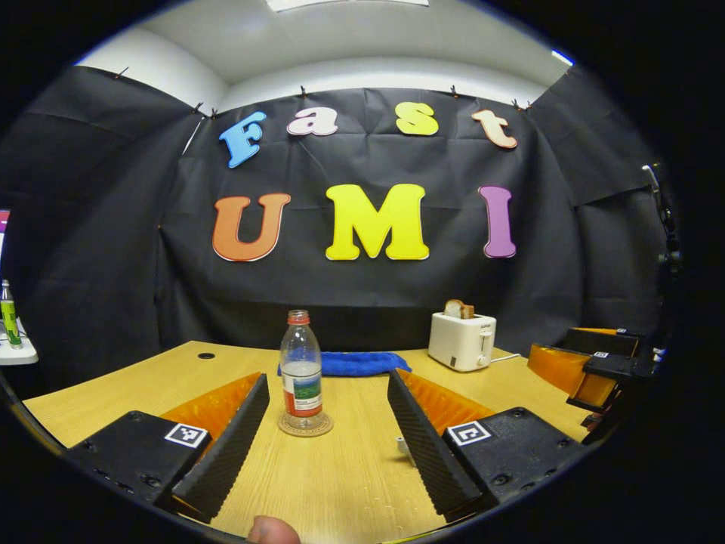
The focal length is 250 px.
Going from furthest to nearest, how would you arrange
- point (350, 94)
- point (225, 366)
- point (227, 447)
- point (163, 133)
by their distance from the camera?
1. point (350, 94)
2. point (163, 133)
3. point (225, 366)
4. point (227, 447)

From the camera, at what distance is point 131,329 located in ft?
1.684

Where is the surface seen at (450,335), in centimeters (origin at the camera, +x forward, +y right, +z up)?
(57.8, 23.2, -18.2)

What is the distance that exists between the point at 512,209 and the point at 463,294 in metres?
0.428

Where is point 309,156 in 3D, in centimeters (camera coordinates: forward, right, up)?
(81.4, -19.0, 50.9)

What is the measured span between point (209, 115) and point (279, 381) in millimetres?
1492

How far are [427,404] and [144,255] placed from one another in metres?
0.971

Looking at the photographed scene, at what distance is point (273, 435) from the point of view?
0.258m

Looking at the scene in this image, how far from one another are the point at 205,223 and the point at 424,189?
81.7cm

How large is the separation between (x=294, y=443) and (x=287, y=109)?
133.4 cm

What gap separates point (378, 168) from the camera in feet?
2.664

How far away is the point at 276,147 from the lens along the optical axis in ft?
2.703

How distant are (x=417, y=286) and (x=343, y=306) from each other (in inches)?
9.63

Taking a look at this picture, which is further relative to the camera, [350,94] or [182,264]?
[350,94]

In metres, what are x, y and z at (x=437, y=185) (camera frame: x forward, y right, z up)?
(0.801, 0.281, 0.355)

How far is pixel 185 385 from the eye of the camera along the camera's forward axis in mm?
343

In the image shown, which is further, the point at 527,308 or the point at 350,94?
the point at 350,94

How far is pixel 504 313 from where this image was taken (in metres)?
0.747

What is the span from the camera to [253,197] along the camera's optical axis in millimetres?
790

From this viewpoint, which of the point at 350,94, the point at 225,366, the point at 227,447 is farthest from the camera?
the point at 350,94

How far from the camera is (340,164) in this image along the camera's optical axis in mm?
806

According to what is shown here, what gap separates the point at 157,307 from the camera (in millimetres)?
652
